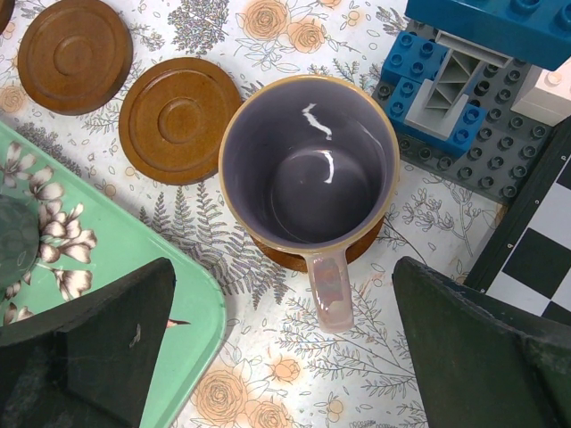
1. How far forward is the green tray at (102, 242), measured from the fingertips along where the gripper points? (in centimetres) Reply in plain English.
11.1 centimetres or so.
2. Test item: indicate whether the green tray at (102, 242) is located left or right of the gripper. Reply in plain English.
Left!
